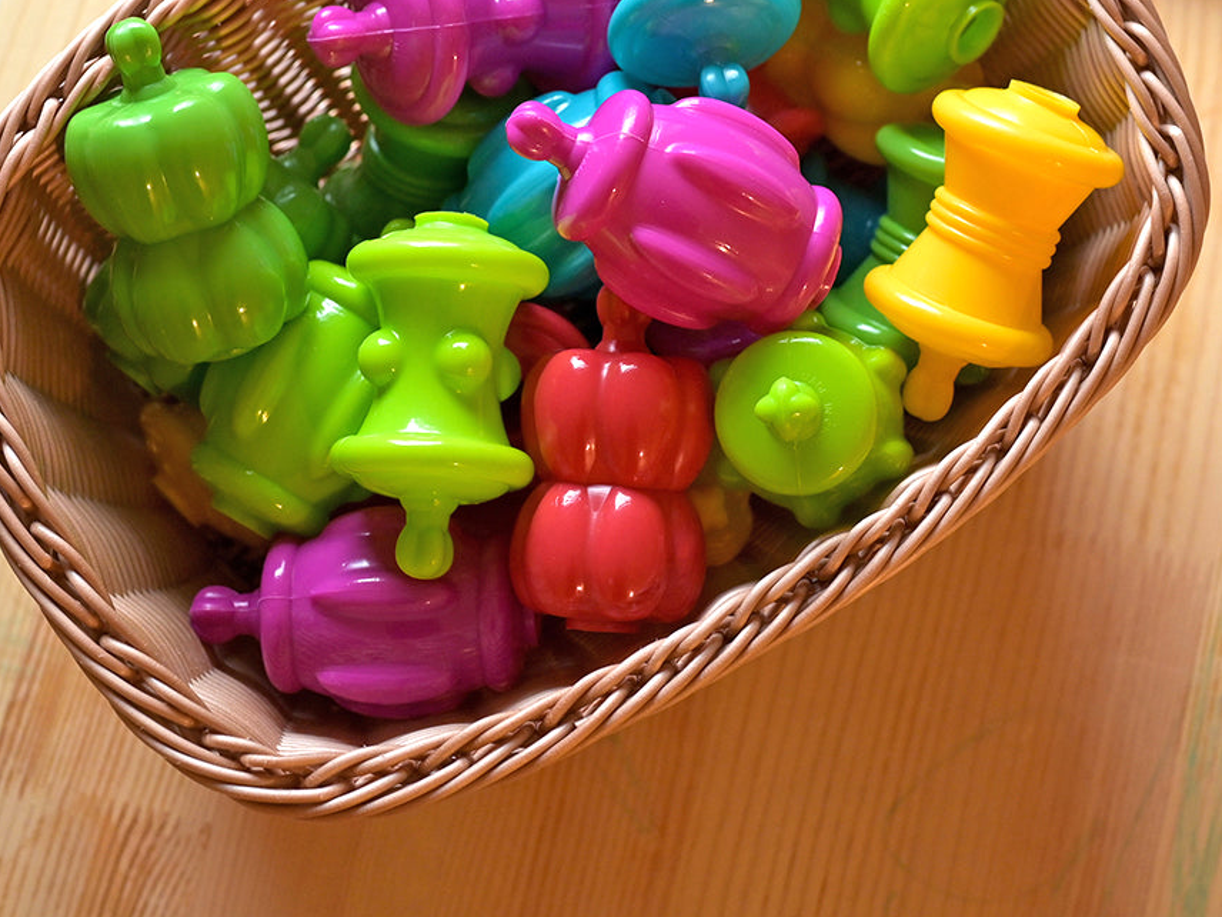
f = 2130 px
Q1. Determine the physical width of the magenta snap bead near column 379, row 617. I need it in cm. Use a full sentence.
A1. The width across the magenta snap bead near column 379, row 617 works out to 4.2 centimetres.

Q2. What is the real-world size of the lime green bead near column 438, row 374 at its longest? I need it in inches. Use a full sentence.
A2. Taking its longest dimension, the lime green bead near column 438, row 374 measures about 2.8 inches.

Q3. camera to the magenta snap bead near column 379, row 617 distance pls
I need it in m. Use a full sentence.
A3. The z-distance from the camera to the magenta snap bead near column 379, row 617 is 0.421 metres.

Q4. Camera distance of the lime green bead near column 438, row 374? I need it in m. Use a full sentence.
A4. Looking through the camera, the lime green bead near column 438, row 374 is about 0.419 metres away.

